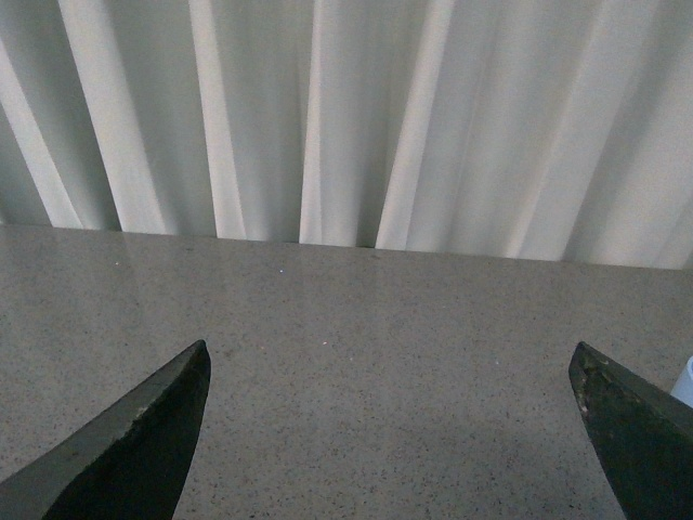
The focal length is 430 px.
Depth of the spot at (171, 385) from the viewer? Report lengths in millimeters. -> Around 80 mm.
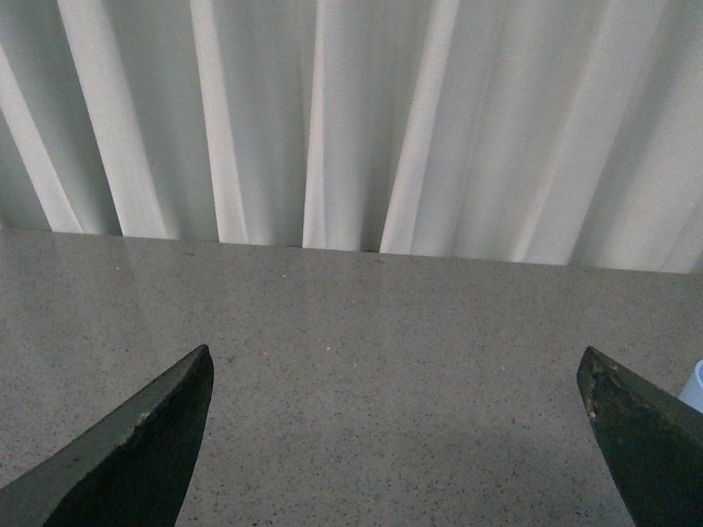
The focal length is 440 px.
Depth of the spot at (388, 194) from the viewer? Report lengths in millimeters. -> Around 643 mm.
